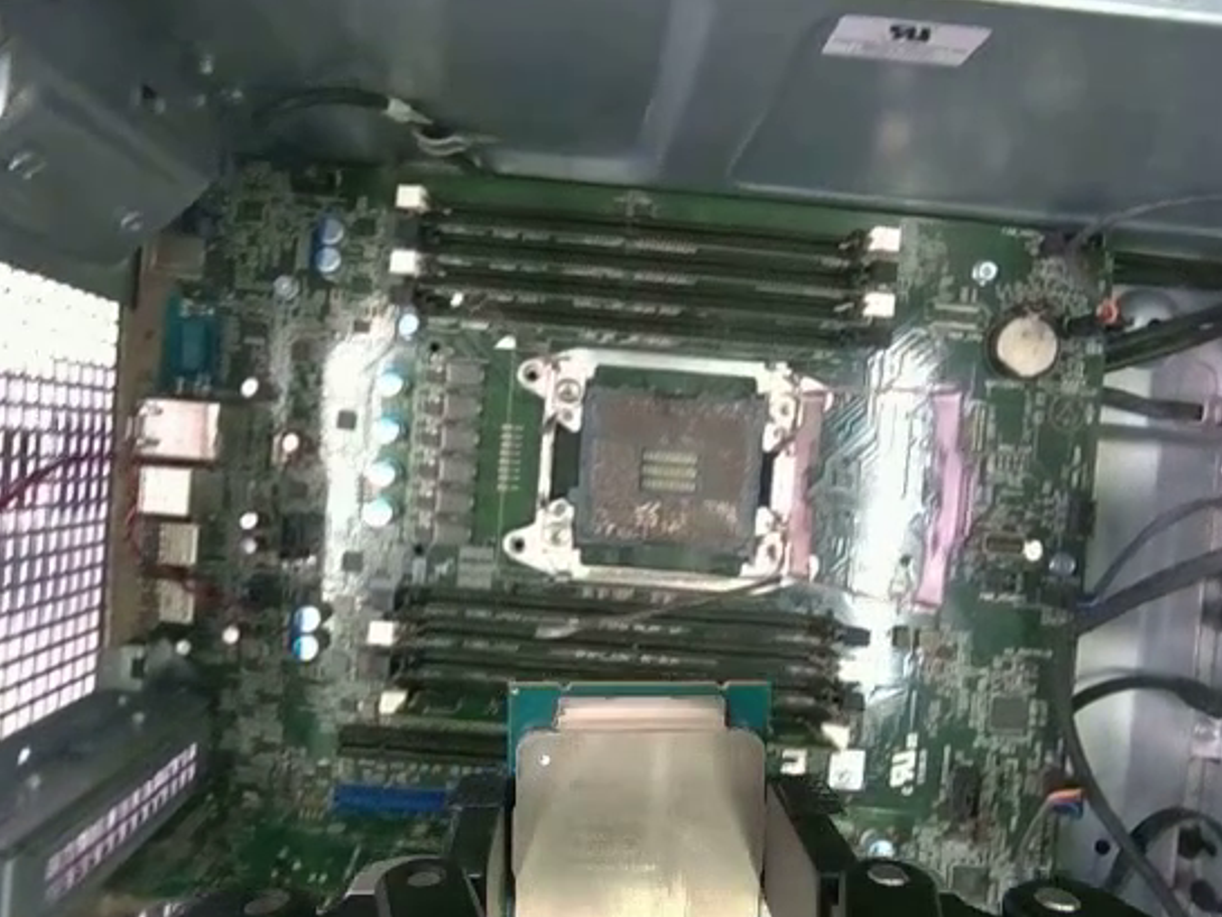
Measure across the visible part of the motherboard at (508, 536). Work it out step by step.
Actual size ≈ 30.8 cm
Edges: (130, 529), (1083, 547)
Size in the image = sqrt((1083 - 130)^2 + (547 - 529)^2) = 953 px
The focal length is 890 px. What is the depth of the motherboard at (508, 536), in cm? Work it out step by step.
Depth = focal length * actual size / size in the image = 890 * 30.8 / 953 = 28.8 cm
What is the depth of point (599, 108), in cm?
23.3
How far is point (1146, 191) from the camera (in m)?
0.255
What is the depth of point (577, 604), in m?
0.291
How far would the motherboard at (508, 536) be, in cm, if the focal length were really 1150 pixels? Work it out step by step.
Depth = focal length * actual size / size in the image = 1150 * 30.8 / 953 = 37.2 cm
